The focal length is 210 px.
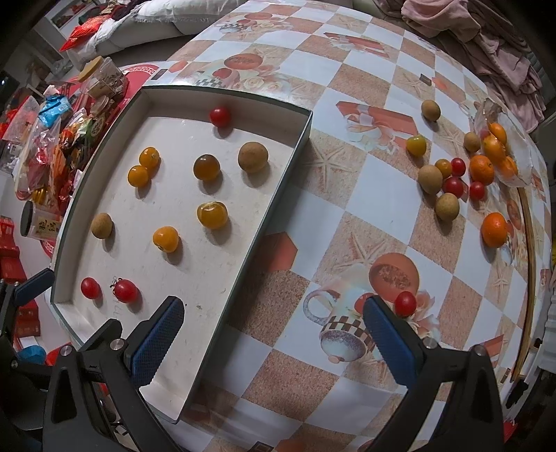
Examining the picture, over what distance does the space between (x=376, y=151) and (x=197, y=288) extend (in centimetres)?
20.3

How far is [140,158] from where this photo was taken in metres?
0.171

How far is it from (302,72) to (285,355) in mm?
293

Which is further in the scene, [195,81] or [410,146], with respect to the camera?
[195,81]

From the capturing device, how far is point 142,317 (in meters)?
0.164

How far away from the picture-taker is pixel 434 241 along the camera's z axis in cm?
15.8

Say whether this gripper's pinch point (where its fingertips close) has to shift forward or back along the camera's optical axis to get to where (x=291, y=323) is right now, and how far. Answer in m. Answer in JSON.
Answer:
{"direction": "forward", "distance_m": 0.031}

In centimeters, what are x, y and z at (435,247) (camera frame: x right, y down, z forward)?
(15.1, 0.9, 15.7)

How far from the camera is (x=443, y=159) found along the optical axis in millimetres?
152

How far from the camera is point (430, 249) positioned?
15.8cm

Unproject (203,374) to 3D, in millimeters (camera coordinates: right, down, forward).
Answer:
(-63, 125, 159)

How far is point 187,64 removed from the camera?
0.701 ft

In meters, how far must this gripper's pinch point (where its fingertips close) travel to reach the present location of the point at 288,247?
0.050

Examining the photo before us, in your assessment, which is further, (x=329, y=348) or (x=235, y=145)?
(x=235, y=145)

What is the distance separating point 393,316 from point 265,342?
0.362ft

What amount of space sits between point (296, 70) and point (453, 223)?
0.242 metres

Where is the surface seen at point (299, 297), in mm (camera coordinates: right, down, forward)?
(21, 47, 163)

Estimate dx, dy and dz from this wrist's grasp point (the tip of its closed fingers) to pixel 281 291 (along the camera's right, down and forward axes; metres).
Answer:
(0.005, 0.006, 0.035)

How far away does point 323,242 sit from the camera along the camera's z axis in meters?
0.167

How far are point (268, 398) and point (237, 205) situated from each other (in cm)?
17.3

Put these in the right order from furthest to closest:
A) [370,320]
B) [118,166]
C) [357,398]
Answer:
1. [118,166]
2. [357,398]
3. [370,320]

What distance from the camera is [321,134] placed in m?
0.180

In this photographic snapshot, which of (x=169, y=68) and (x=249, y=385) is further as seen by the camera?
(x=169, y=68)

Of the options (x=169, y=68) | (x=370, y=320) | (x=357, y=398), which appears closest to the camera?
(x=370, y=320)

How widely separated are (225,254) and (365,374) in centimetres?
16.2

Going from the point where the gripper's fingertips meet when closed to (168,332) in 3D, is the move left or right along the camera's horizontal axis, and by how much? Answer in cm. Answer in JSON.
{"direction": "left", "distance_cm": 5.2}

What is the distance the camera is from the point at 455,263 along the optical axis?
0.501 feet
